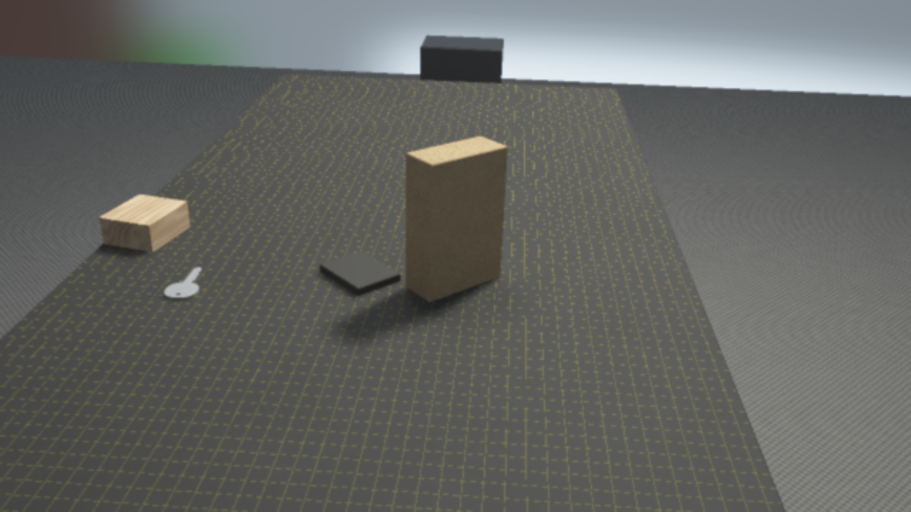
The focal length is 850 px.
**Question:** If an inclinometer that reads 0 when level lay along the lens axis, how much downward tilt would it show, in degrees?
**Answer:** 26

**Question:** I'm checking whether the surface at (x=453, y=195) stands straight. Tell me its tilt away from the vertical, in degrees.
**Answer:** 0

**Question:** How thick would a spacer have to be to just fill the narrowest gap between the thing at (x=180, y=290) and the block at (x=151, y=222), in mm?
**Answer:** 61

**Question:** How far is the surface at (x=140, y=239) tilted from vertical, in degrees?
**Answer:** 0

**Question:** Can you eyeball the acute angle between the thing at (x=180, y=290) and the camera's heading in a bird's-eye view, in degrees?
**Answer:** 4

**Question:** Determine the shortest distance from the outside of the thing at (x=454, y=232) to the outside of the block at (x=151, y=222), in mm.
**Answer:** 244

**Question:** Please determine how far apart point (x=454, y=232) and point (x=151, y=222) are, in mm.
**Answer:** 290

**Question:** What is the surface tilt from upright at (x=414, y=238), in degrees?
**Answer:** 0

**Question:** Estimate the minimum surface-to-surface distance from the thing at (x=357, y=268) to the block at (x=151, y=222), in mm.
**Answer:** 162

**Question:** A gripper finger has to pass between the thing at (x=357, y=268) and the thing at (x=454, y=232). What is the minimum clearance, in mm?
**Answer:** 11

